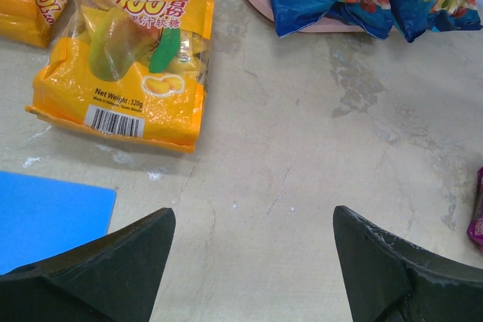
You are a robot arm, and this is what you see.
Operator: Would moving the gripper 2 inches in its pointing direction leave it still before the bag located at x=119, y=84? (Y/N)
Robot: Y
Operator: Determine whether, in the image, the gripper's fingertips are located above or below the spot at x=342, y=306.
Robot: The gripper's fingertips appear above the spot at x=342, y=306 in the image.
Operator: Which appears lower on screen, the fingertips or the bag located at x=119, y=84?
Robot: In the camera image, the fingertips appear lower than the bag located at x=119, y=84.
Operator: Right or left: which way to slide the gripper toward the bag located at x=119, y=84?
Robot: Left, that's it.
